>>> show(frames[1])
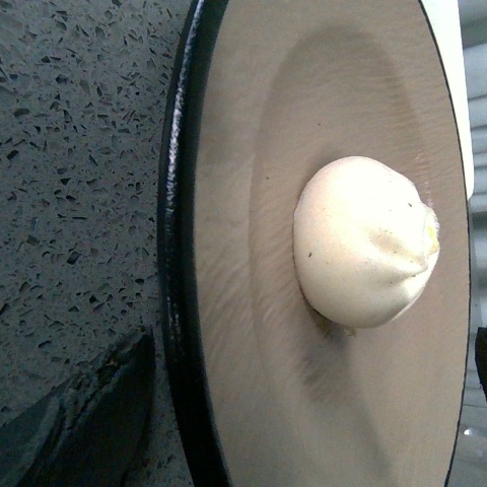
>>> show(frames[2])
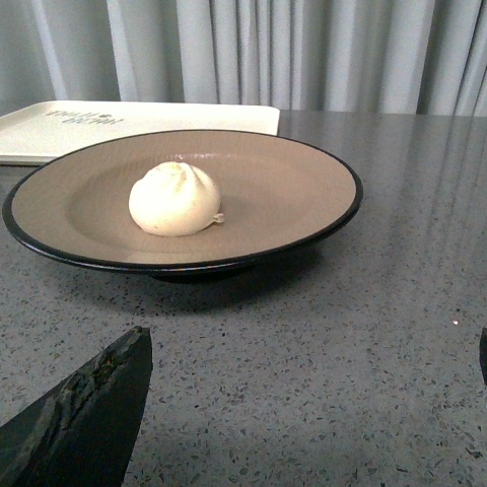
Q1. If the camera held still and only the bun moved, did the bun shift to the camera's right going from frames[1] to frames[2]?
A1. No.

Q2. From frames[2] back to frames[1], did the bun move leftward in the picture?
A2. No.

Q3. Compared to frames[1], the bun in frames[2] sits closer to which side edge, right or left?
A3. Left.

